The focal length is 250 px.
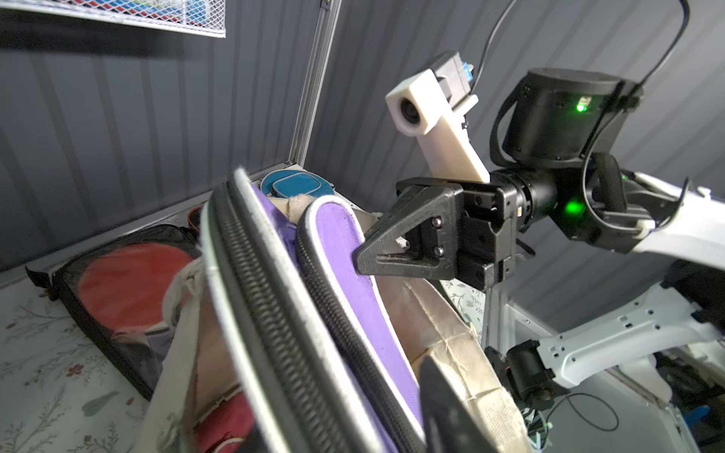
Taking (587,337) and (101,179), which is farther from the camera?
(101,179)

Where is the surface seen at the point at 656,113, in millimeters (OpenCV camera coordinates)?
(554, -198, 478)

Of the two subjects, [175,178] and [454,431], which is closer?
[454,431]

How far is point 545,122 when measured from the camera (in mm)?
179

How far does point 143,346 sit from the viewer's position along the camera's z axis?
0.343 metres

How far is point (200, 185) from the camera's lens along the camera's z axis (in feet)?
1.957

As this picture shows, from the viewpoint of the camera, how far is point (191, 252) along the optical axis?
46.1cm

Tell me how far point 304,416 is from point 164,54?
0.543m

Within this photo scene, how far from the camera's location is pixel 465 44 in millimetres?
558

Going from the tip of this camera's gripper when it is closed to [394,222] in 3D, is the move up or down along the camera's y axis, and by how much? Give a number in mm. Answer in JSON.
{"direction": "up", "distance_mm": 52}

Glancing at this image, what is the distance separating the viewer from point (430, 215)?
0.567 ft

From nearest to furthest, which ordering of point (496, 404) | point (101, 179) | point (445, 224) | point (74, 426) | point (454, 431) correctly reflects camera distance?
point (454, 431)
point (445, 224)
point (496, 404)
point (74, 426)
point (101, 179)

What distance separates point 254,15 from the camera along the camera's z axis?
1.627ft

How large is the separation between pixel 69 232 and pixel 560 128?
67.1cm

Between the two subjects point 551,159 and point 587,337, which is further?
point 587,337

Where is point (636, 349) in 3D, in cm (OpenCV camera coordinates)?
(37.1, 15.7, 34.2)

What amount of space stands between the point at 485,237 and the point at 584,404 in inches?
27.76

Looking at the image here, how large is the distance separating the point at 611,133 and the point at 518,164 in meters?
0.061

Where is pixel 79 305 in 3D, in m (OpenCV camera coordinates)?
(-0.386, 0.102, 0.346)

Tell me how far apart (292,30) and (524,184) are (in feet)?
2.078

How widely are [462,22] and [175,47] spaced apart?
0.553 meters

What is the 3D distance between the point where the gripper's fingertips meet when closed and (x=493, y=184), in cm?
13.9

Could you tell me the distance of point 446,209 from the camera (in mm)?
176

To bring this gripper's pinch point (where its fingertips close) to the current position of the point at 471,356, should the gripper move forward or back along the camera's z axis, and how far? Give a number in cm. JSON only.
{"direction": "forward", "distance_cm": 14.5}

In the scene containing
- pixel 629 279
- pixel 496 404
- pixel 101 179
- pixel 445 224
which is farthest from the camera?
pixel 629 279

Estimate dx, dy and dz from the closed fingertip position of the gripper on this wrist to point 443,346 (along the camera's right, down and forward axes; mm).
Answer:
(79, 61, 154)

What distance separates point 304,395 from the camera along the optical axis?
6.6 cm
